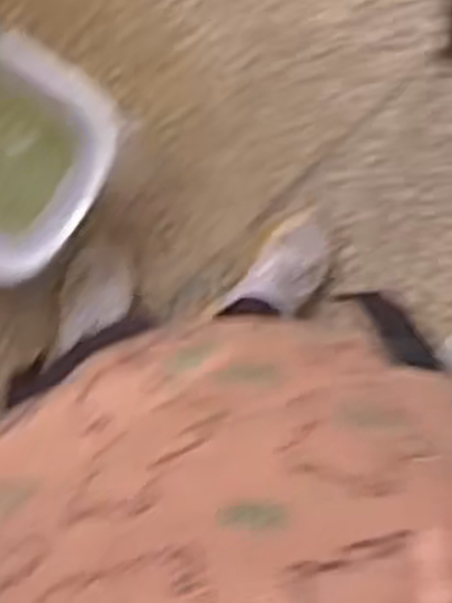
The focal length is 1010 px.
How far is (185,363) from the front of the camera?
16.34 inches

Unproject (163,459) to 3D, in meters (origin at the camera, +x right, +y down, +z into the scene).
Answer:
(-0.020, 0.050, 0.328)

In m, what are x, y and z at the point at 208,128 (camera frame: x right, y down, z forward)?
(-0.024, -0.234, 1.356)

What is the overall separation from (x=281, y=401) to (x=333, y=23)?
3.535ft

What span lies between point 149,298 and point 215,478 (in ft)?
3.492

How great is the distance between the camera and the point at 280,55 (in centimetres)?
134.7

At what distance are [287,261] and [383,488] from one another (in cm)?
100.3

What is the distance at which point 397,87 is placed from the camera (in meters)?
1.377

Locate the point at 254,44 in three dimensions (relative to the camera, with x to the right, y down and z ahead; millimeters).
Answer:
(38, -346, 1348)

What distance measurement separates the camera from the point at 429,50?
136.7 centimetres

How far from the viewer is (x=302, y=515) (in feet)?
0.971

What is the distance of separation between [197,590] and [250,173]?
1132mm

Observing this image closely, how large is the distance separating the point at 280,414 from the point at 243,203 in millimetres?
1053

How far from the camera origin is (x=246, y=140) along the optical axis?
1366mm

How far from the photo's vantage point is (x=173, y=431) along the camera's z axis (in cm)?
34.3

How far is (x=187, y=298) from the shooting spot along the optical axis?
1.375 meters

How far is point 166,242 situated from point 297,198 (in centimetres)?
18.8

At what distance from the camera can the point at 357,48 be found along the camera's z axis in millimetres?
1352
